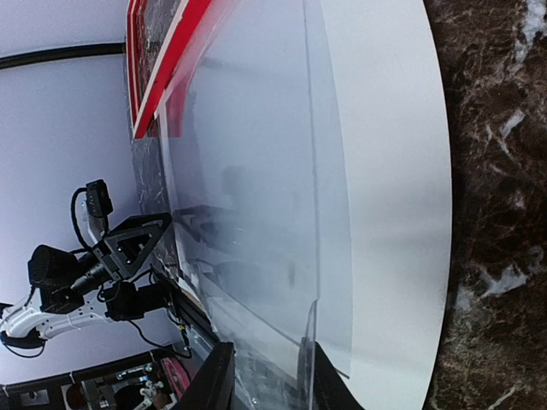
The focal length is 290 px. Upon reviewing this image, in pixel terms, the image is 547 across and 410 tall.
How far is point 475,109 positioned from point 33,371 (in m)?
1.094

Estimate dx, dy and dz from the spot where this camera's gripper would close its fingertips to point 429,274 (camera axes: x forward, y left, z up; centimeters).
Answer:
(0.7, -6.4, 2.5)

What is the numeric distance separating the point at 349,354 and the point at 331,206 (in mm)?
85

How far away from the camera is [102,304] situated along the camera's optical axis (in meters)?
0.548

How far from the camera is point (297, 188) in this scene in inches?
6.46

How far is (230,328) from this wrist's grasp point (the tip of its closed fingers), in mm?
235

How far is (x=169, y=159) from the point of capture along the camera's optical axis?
39.9 centimetres

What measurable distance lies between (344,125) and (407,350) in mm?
107

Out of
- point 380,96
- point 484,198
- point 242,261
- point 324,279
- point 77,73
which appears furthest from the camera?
point 77,73

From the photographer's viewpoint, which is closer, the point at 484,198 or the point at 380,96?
the point at 484,198

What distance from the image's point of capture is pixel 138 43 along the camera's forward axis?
515 millimetres

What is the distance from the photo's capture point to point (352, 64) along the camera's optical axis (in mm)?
113

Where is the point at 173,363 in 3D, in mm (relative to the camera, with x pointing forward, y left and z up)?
(809, 295, -504)

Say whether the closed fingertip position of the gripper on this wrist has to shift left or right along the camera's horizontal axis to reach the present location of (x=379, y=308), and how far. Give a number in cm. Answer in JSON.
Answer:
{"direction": "right", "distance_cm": 5.3}

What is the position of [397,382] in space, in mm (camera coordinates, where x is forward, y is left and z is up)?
(118, -66, -89)

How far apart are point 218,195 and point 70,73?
858 millimetres

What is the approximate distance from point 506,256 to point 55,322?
0.729m

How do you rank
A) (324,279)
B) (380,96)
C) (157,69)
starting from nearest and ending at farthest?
1. (380,96)
2. (324,279)
3. (157,69)

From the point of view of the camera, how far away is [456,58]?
0.079 meters

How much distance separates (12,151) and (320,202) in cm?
93.7

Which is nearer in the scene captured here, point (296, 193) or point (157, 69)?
point (296, 193)

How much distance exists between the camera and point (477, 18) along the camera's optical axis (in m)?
0.067

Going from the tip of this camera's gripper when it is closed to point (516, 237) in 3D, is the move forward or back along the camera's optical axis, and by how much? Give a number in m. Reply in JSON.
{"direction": "back", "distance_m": 0.020}

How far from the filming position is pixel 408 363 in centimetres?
11.2

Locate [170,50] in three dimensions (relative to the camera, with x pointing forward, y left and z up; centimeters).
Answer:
(27.6, 10.3, 16.8)

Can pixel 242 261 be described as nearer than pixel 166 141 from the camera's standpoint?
Yes

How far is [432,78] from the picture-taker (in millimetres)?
85
